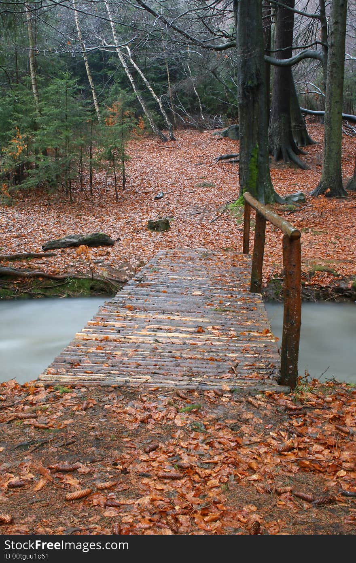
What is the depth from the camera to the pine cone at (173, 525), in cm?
236.9
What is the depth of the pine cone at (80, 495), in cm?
257.0
